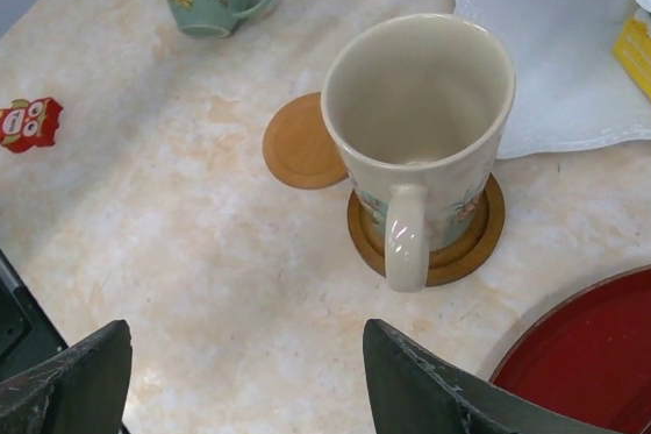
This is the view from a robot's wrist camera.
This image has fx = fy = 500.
For the next grasp on the dark-red tray seen at (631, 360), shift left or shift right? Tell me briefly. It's right for the dark-red tray seen at (631, 360).
How much further along its pointing direction must the tool tip go to reach the level of the dark-red tray seen at (631, 360)? Tell me briefly. Roughly 6.7 centimetres.
How far from the tips of my gripper is the cream mug seen at (419, 80)? Tell me briefly. 20.9 centimetres from the fingertips.
